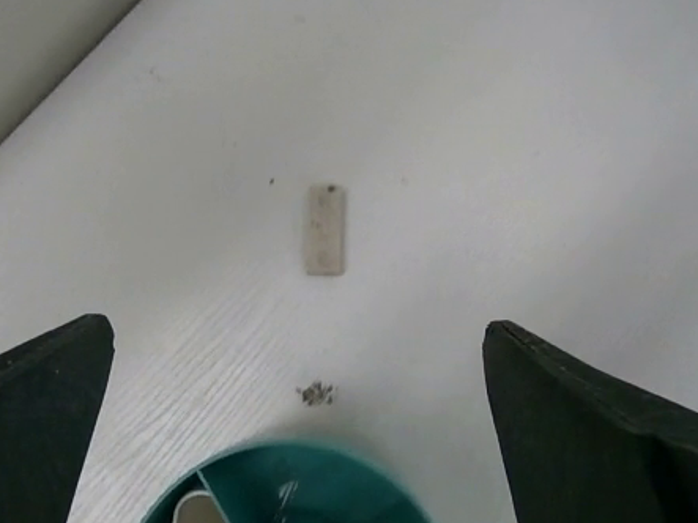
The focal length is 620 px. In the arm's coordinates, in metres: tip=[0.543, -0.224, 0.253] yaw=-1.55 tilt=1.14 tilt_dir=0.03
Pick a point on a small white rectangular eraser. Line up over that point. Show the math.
Small white rectangular eraser: at (328, 199)
Going straight down, the gripper lands at: (313, 385)
Error right in the picture ≈ 0.008 m
Error up in the picture ≈ 0.112 m
Picture right, in the arm's axes = (cos(yaw), sin(yaw)) = (cos(-1.55), sin(-1.55)) = (0.021, -1.000)
Picture up, in the arm's axes = (-sin(yaw), cos(yaw)) = (1.000, 0.021)
Move = error right * picture right + error up * picture up = 0.008 * (0.021, -1.000) + 0.112 * (1.000, 0.021) = (0.112, -0.006) m
Goal = tip + move = (0.543, -0.224) + (0.112, -0.006) = (0.655, -0.230) m
Length of the move = sqrt(0.112^2 + (-0.006)^2) = 0.112 m
Lined up already (within 0.02 m)? 0.112 >= 0.02, so no
